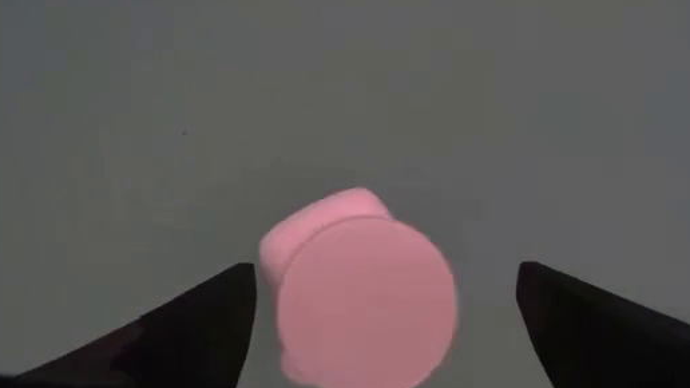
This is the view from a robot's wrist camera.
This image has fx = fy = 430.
**What's the distance between pixel column 540, row 332 and pixel column 282, row 56 in millimetres?**
About 128 millimeters.

**What distance is there between pixel column 369, row 161 and pixel column 88, row 380 in millimetres?**
About 127 millimeters.

**Can you tell me which is farther away, pixel column 31, row 333 or pixel column 540, row 332?**
Pixel column 31, row 333.

**Camera distance of pixel column 88, row 380 in millimetres?**
About 53 millimeters.

**how far away is pixel column 282, row 56 from the camera in this shot
Answer in millimetres.**
About 165 millimeters.

